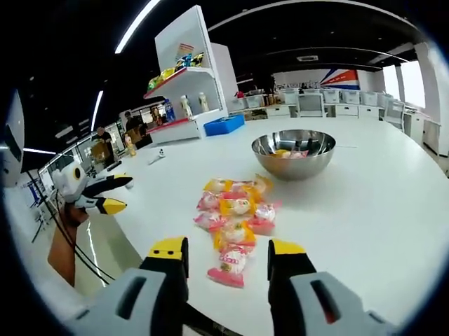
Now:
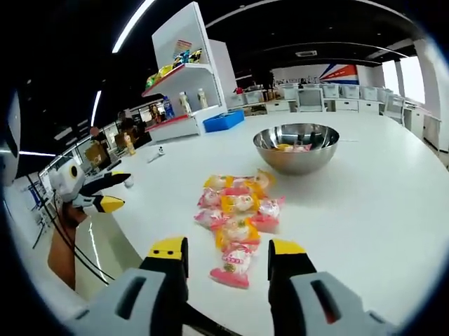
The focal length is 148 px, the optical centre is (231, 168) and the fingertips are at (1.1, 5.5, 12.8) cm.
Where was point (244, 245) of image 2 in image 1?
[240, 246]
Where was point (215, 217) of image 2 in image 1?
[213, 219]
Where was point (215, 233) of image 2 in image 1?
[213, 235]
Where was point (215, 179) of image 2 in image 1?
[215, 183]
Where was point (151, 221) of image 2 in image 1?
[152, 223]
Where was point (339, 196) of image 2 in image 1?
[336, 200]
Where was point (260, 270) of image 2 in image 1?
[256, 271]
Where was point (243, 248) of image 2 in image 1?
[239, 249]
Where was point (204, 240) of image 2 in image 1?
[203, 241]
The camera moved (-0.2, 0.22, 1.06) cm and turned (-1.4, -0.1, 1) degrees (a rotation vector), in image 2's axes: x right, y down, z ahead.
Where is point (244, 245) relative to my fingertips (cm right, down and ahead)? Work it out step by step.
Same point in image 1: (240, 246)
Lens distortion: small
Corrected for the turn = (240, 246) rotated by (1.4, 0.1, -1) degrees = (241, 241)
Parallax in y = 241 - 245 = -4 px, too small to triangulate
Depth by eye ≈ 17.4 cm
Right of the camera ≈ 1.7 cm
Down from the camera ≈ 10.0 cm
From the fingertips = (right, down, depth) - fingertips = (1.7, 10.0, 17.4) - (1.1, 5.5, 12.8) = (0.6, 4.5, 4.6) cm
Would closing now pinch that exact spot? no
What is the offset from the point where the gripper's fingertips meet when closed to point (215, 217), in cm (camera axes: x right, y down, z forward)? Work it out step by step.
Same point in image 1: (213, 219)
Lens distortion: small
Corrected for the turn = (213, 219) rotated by (1.4, 0.1, -1) degrees = (214, 215)
Parallax in y = 215 - 217 = -2 px, too small to triangulate
Depth by eye ≈ 23.7 cm
Right of the camera ≈ -2.6 cm
Down from the camera ≈ 8.1 cm
From the fingertips = (right, down, depth) - fingertips = (-2.6, 8.1, 23.7) - (1.1, 5.5, 12.8) = (-3.7, 2.6, 10.9) cm
Would closing now pinch that exact spot? no
